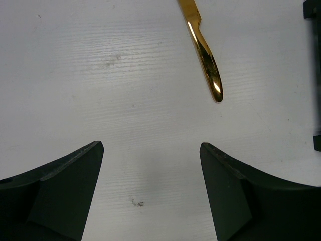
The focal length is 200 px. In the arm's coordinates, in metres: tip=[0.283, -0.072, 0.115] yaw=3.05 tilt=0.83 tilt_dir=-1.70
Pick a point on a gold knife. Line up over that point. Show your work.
Gold knife: at (203, 55)
Spot straight below the gripper: (151, 132)
Error right in the picture ≈ 0.064 m
Error up in the picture ≈ 0.095 m
Picture right, in the arm's axes = (cos(yaw), sin(yaw)) = (cos(3.05), sin(3.05)) = (-0.996, 0.091)
Picture up, in the arm's axes = (-sin(yaw), cos(yaw)) = (-0.091, -0.996)
Move = error right × picture right + error up × picture up = 0.064 × (-0.996, 0.091) + 0.095 × (-0.091, -0.996) = (-0.072, -0.089) m
New position = tip + move = (0.283, -0.072) + (-0.072, -0.089) = (0.211, -0.161) m
Length of the move = √((-0.072)² + (-0.089)²) = 0.114 m
Lined up before the move (within 0.02 m)? 0.114 ≥ 0.02, so no
